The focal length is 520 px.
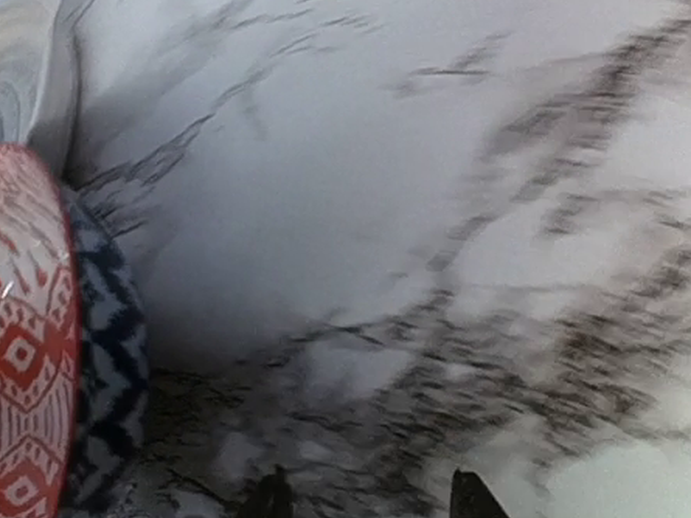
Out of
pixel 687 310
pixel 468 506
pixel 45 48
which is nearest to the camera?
pixel 468 506

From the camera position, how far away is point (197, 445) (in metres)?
0.138

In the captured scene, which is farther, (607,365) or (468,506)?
(607,365)

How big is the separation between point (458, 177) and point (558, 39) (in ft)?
0.161

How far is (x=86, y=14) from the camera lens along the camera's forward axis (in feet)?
0.707

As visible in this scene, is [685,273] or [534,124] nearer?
[685,273]

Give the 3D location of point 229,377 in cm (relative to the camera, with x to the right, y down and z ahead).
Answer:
(-3.2, 3.3, 13.9)

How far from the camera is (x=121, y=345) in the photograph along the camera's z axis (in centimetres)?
10.3

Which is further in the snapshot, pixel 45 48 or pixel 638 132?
pixel 45 48

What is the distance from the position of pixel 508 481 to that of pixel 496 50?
0.111 metres

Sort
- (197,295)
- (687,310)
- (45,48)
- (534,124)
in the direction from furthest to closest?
(45,48), (197,295), (534,124), (687,310)

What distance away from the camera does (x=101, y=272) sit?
0.104 metres

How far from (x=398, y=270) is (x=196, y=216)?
0.219ft

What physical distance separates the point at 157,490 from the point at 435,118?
0.133m

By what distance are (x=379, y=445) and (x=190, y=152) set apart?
107mm

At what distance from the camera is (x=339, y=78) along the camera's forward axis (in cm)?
14.8

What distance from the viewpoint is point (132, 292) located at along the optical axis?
0.378 ft

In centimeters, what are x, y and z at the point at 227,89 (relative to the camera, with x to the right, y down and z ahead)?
(-3.9, -5.6, 16.4)

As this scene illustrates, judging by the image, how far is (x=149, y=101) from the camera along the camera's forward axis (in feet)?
0.584

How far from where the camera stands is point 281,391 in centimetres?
13.3

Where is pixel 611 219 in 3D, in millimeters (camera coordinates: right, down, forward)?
(62, -9, 112)

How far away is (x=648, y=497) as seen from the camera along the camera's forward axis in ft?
0.309

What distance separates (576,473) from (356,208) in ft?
0.279
